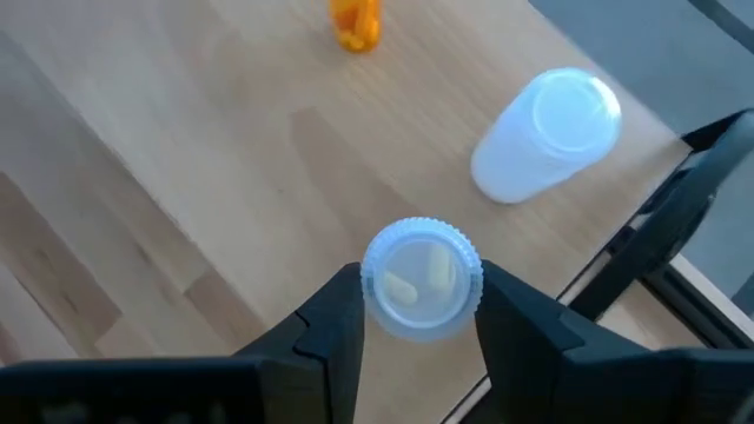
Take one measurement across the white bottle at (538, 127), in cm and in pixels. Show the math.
True size ≈ 3.2 cm
Edges: (519, 94), (567, 177)
Apparent size = sqrt((567 - 519)^2 + (177 - 94)^2) = 96 px
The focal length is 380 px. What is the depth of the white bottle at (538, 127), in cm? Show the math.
Depth = focal length * true size / apparent size = 380 * 3.2 / 96 = 12.7 cm
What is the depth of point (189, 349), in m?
0.30
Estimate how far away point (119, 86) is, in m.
0.18
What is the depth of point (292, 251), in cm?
16.6
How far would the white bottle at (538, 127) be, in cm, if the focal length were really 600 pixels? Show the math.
Depth = focal length * true size / apparent size = 600 * 3.2 / 96 = 20.0 cm
